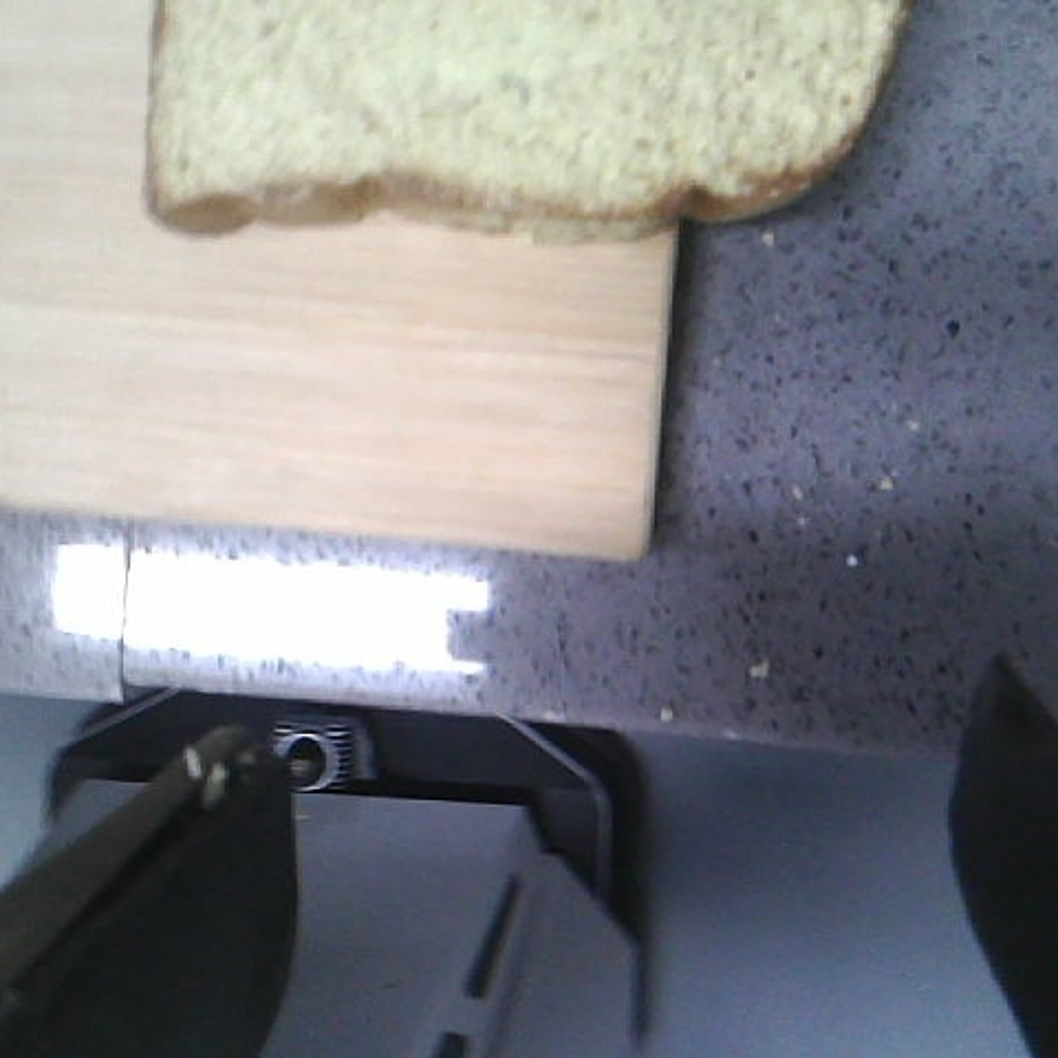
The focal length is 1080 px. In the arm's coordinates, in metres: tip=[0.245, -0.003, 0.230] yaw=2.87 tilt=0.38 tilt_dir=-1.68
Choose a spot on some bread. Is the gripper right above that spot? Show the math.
Bread: pixel (549, 120)
Spot straight below the gripper: (655, 660)
Gap right in the picture ≈ -0.016 m
Gap up in the picture ≈ 0.106 m
Picture right, in the arm's axes = (cos(yaw), sin(yaw)) = (cos(2.87), sin(2.87)) = (-0.963, 0.268)
Picture up, in the arm's axes = (-sin(yaw), cos(yaw)) = (-0.268, -0.963)
Move = gap right * picture right + gap up * picture up = -0.016 * (-0.963, 0.268) + 0.106 * (-0.268, -0.963) = (-0.013, -0.106) m
Target = tip + move = (0.245, -0.003) + (-0.013, -0.106) = (0.232, -0.109) m
Distance to move = sqrt((-0.013)^2 + (-0.106)^2) = 0.107 m
Lined up (within 0.02 m)? 0.107 >= 0.02, so no
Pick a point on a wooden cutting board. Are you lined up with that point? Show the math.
Wooden cutting board: pixel (378, 375)
Spot straight below the gripper: (655, 660)
Gap right in the picture ≈ -0.055 m
Gap up in the picture ≈ 0.062 m
Picture right, in the arm's axes = (cos(yaw), sin(yaw)) = (cos(2.87), sin(2.87)) = (-0.963, 0.268)
Picture up, in the arm's axes = (-sin(yaw), cos(yaw)) = (-0.268, -0.963)
Move = gap right * picture right + gap up * picture up = -0.055 * (-0.963, 0.268) + 0.062 * (-0.268, -0.963) = (0.036, -0.074) m
Target = tip + move = (0.245, -0.003) + (0.036, -0.074) = (0.281, -0.077) m
Distance to move = sqrt(0.036^2 + (-0.074)^2) = 0.082 m
Lined up (within 0.02 m)? 0.082 >= 0.02, so no
